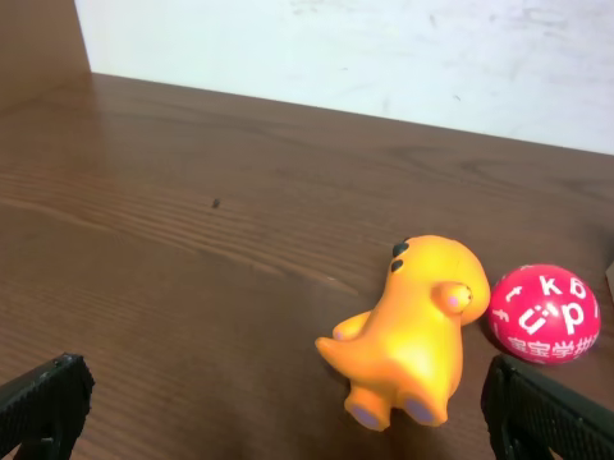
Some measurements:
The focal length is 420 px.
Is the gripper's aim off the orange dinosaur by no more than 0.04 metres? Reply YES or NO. NO.
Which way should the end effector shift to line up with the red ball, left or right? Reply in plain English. The answer is right.
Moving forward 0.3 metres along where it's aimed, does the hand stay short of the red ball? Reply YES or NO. NO.
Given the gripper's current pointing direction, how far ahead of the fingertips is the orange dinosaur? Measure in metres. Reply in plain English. Approx. 0.092 metres.
